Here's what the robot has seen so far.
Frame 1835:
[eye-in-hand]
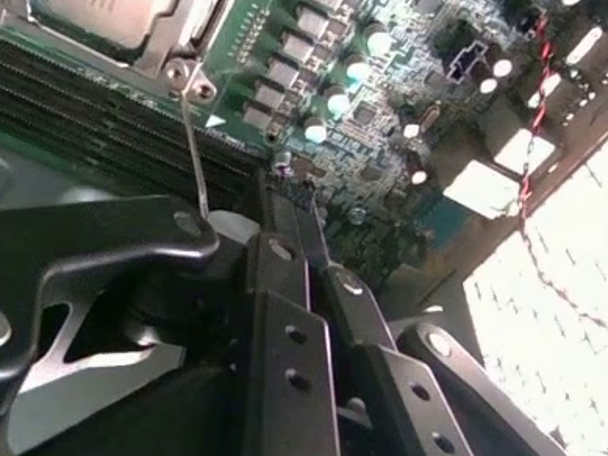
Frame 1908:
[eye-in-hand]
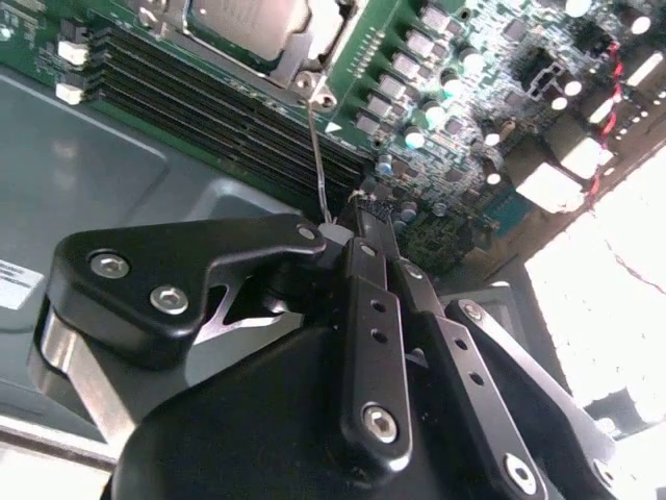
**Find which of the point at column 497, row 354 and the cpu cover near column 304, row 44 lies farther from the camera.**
the cpu cover near column 304, row 44

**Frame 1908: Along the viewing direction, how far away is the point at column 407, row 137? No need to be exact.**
approximately 194 millimetres

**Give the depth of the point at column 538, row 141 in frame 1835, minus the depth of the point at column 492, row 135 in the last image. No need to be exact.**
34 millimetres

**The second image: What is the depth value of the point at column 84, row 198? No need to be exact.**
approximately 175 millimetres

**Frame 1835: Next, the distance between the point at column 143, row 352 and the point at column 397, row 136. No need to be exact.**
approximately 166 millimetres

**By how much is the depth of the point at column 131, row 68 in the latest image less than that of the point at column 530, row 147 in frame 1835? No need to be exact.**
29 millimetres

